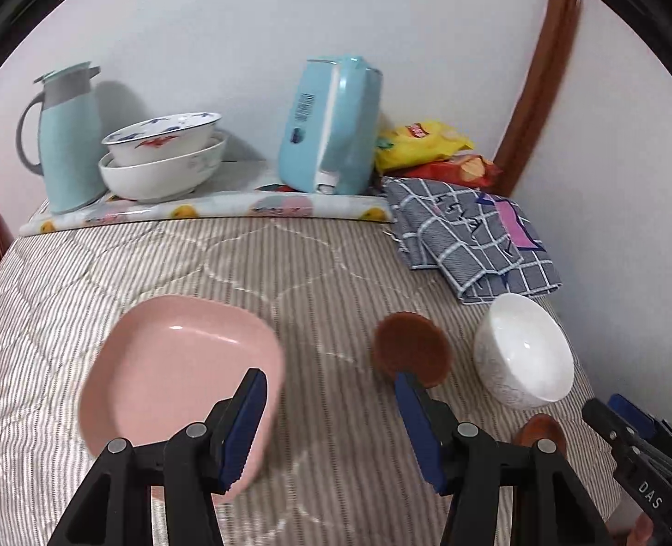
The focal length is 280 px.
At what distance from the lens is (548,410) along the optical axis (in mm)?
228

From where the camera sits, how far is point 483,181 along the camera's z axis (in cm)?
37.1

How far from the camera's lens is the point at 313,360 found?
0.230 m

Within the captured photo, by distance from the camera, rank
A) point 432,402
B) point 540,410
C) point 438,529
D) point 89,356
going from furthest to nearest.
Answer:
point 540,410 > point 89,356 > point 438,529 > point 432,402

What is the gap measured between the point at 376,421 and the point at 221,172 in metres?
0.427

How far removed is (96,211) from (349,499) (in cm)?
43.8

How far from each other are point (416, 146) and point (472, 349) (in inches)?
12.97

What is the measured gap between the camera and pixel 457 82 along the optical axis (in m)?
0.437

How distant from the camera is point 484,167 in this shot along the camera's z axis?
0.393 metres

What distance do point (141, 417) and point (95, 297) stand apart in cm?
15.6

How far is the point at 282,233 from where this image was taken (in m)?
0.337

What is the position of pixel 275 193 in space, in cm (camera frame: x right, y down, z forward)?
(-7.6, -10.3, 35.0)

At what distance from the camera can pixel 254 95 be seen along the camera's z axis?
40.3 centimetres

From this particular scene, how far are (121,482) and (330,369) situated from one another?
195 millimetres

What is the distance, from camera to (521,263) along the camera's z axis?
365 millimetres

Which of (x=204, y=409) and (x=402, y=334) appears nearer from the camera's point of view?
(x=204, y=409)

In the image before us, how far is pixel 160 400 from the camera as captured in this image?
0.536 ft

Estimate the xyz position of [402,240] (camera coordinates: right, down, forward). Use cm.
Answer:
(8.4, -4.2, 35.4)

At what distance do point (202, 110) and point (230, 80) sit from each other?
2.83 inches

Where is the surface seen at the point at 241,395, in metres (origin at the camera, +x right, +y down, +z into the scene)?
(-0.033, 0.042, 0.088)

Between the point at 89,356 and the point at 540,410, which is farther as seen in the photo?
the point at 540,410

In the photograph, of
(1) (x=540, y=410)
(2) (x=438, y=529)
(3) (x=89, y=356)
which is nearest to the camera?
(2) (x=438, y=529)

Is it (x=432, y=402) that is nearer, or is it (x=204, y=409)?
(x=432, y=402)
